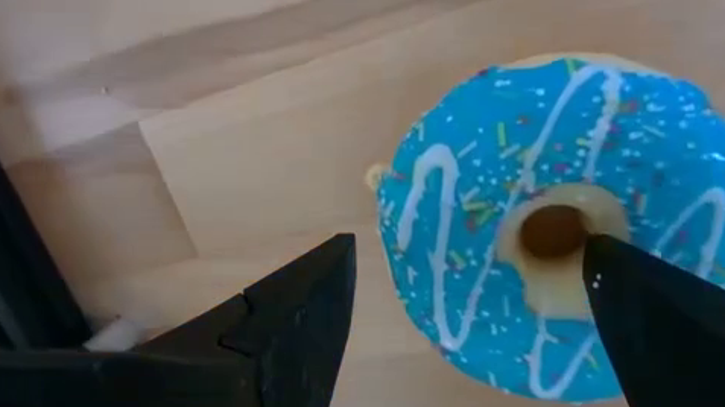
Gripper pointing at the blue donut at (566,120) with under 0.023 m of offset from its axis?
No.
